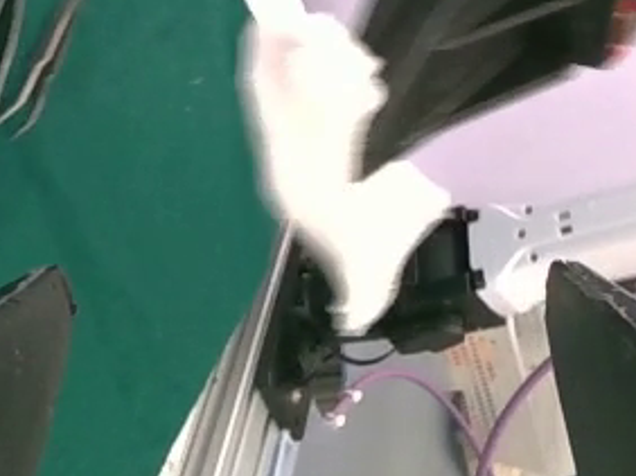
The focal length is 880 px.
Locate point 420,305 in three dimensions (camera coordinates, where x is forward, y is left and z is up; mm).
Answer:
(598, -69, -44)

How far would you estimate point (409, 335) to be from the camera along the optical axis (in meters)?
0.61

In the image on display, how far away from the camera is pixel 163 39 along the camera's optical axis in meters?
0.51

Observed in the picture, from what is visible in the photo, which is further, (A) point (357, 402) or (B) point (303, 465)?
(A) point (357, 402)

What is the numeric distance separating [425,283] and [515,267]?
0.209 feet

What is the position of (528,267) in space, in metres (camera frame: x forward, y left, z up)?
(0.565, -0.135, -0.018)

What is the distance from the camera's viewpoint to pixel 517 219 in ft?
1.90

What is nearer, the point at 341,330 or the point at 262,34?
the point at 262,34

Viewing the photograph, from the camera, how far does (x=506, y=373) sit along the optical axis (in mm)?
1025

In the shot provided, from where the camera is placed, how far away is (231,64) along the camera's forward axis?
0.60 m

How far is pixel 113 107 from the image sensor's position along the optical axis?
451 mm

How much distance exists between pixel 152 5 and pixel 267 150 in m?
0.35

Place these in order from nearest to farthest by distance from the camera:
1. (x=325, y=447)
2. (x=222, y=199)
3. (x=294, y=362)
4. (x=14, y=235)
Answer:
(x=14, y=235), (x=222, y=199), (x=294, y=362), (x=325, y=447)

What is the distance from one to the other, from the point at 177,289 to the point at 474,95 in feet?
0.98

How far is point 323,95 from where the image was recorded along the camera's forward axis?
18.7cm

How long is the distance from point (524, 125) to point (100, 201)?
0.53 m

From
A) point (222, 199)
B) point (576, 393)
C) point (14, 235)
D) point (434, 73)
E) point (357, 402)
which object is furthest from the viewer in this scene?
point (357, 402)

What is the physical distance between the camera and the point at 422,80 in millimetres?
204

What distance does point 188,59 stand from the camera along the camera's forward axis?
0.54m

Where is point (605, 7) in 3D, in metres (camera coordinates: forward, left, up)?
(0.225, -0.076, 0.061)

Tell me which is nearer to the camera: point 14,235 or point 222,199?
point 14,235

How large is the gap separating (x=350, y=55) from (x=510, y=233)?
1.312 ft

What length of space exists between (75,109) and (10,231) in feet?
0.26
